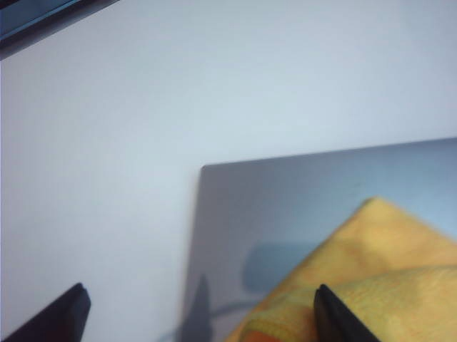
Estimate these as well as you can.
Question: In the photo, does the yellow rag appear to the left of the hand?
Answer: no

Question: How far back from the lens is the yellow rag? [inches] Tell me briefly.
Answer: 6.9 inches from the camera.

